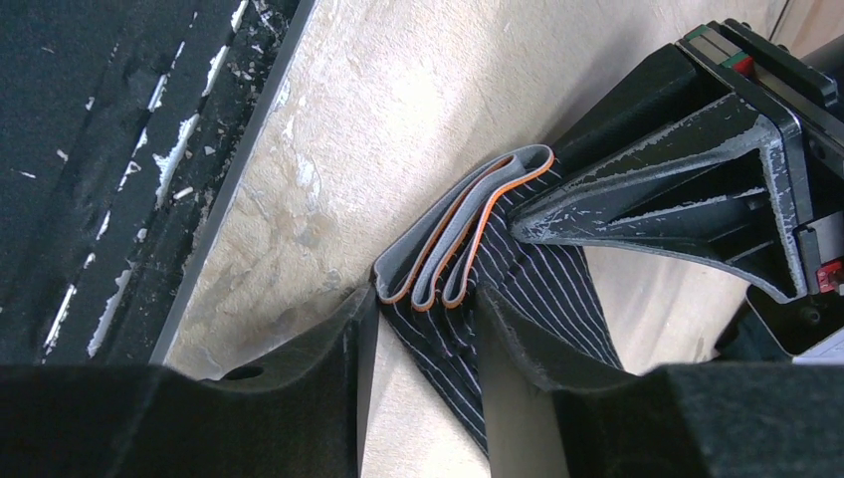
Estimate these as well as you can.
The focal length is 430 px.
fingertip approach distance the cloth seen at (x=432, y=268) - 7 millimetres
